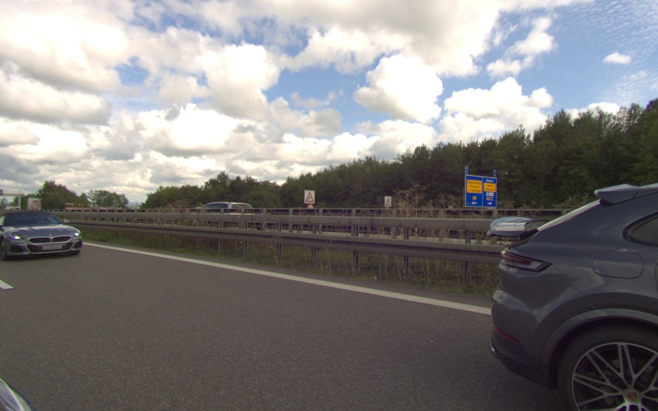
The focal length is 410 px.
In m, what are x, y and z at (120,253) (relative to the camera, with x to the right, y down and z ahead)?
(-6.51, 1.46, 13.08)

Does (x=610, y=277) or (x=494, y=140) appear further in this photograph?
(x=494, y=140)

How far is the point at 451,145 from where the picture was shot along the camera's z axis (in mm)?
77266

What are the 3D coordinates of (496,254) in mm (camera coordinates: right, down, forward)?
(1162, 331, 2809)

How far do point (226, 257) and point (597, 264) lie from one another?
430 inches

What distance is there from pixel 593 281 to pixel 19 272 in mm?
11280

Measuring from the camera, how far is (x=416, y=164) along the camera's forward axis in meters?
77.5

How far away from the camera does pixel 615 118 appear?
2488 inches

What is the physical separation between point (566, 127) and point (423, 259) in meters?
68.9

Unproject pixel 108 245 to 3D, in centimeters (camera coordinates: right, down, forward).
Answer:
(-838, 147, 1596)

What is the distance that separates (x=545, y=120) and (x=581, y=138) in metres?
12.1

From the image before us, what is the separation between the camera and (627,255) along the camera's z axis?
2148mm

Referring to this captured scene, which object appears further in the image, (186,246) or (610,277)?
(186,246)

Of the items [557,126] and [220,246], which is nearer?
[220,246]

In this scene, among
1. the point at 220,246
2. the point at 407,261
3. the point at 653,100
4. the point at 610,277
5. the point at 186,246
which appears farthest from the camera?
the point at 653,100

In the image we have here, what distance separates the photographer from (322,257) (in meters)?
10.6

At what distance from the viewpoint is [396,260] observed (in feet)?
31.8

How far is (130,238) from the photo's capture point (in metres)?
17.6

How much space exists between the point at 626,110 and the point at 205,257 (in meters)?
72.3

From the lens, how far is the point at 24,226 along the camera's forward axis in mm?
13984

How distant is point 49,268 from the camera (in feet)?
33.3

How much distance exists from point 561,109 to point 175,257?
73.6 metres

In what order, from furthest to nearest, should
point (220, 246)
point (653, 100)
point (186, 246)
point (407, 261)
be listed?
point (653, 100), point (186, 246), point (220, 246), point (407, 261)
